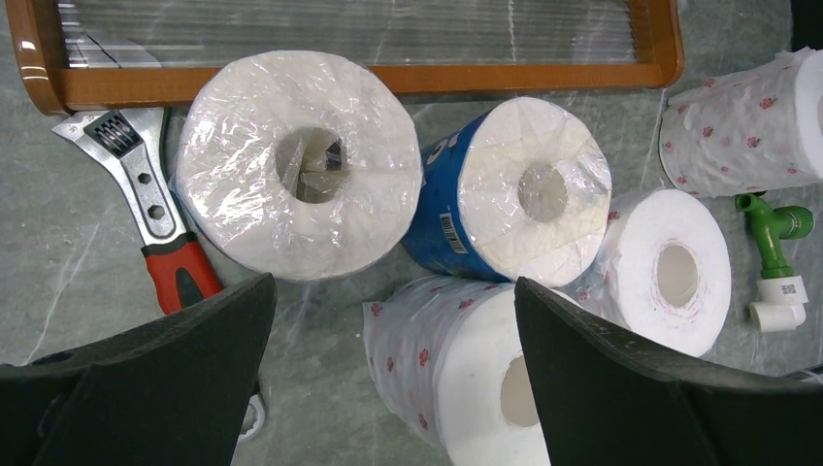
Distance from the fingertips to the orange tool handle at x=186, y=282: 15.9cm.
